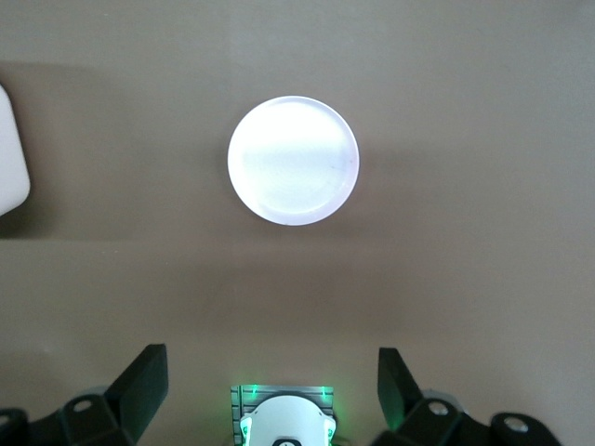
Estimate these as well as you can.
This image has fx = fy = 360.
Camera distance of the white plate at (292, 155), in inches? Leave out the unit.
20.6
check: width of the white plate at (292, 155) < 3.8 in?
no
